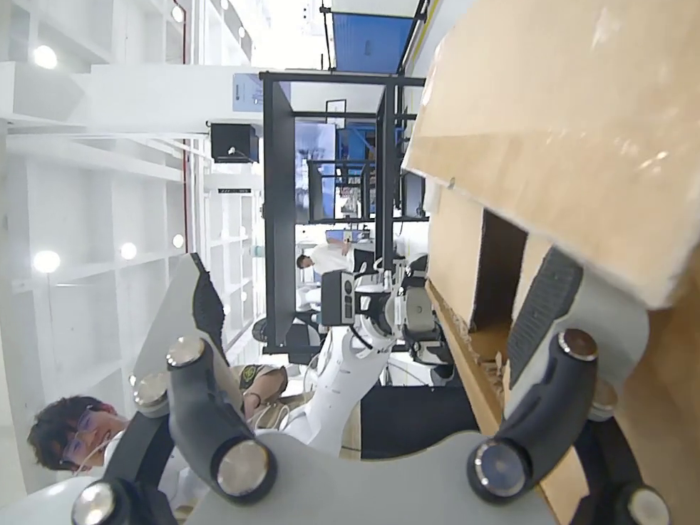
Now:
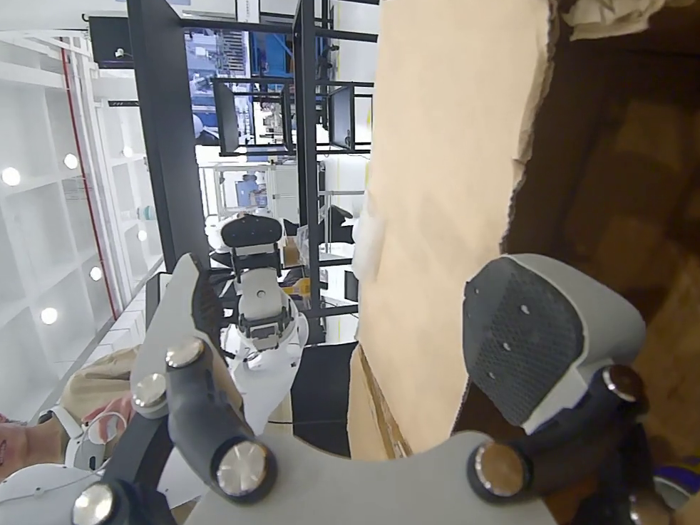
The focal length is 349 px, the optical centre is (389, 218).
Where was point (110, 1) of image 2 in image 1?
[228, 111]
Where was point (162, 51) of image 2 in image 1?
[279, 135]
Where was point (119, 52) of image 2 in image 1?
[231, 150]
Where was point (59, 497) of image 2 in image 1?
hidden
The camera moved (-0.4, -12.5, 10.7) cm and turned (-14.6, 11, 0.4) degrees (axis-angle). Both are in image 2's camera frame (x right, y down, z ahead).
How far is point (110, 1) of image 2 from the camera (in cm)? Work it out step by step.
Same point in image 1: (228, 111)
Lens distortion: too large to triangulate
Depth ~ 295.0 cm
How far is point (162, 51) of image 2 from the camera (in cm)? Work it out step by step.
Same point in image 1: (279, 135)
Lens distortion: too large to triangulate
Depth ~ 76.4 cm
